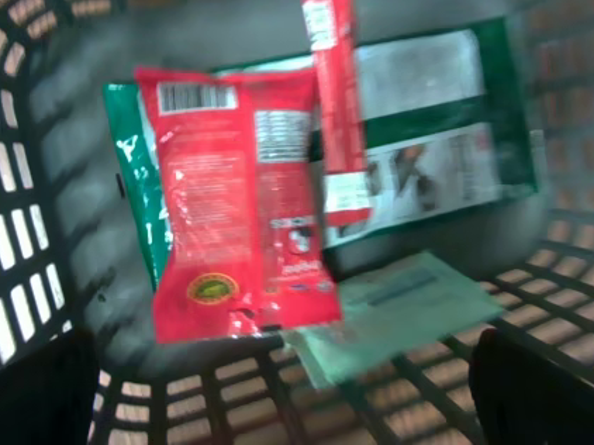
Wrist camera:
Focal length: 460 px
**how far from the barcode near (185, 97) are the gripper tips right now
Use cm. Reply in plain English.**
19.3 cm.

**how far from the red pouch near (247, 285) are the gripper tips right now
Use cm. Reply in plain English.**
17.7 cm.

